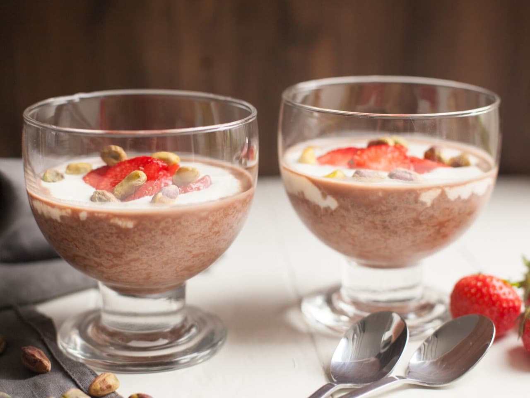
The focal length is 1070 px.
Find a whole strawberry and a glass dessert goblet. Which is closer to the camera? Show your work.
Whole strawberry: at (486, 300), depth ≈ 42.9 cm
Glass dessert goblet: at (141, 212), depth ≈ 38.9 cm
Comparison: 38.9 < 42.9
Closer: glass dessert goblet
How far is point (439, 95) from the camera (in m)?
0.473
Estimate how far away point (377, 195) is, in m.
0.421
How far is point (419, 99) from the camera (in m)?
0.478
